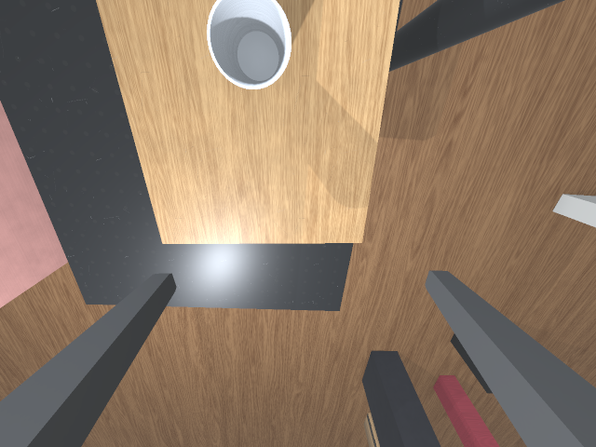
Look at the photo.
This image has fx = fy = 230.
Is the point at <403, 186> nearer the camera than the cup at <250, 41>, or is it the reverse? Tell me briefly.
The cup at <250, 41> is closest.

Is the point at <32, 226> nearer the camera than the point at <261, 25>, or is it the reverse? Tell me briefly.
The point at <261, 25> is closest.

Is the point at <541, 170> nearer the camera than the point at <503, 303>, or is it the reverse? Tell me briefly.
The point at <541, 170> is closest.

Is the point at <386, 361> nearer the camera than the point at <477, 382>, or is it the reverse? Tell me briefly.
The point at <386, 361> is closest.

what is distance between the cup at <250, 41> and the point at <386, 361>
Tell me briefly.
76.1 inches or so.

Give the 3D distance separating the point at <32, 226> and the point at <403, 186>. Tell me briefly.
Looks like 51.9 inches.

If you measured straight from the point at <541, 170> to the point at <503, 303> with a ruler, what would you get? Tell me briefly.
That's roughly 35.4 inches.

